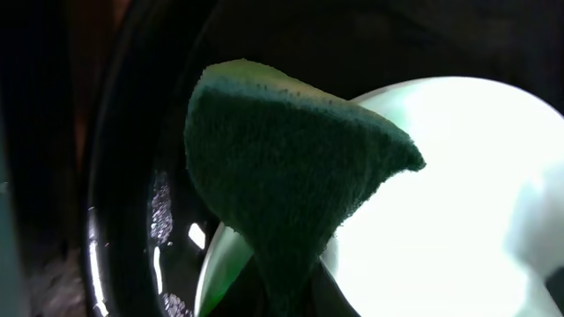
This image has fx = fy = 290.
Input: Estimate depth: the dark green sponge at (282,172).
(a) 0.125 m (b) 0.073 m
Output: b
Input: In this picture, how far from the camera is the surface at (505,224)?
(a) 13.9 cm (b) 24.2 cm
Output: a
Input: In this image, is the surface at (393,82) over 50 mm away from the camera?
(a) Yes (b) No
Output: a
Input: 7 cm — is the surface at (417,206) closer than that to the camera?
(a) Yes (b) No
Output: b
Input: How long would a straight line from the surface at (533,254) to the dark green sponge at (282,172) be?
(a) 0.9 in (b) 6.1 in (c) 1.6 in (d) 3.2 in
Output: b
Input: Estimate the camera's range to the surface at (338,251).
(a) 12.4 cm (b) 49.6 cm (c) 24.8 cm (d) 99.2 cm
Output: a
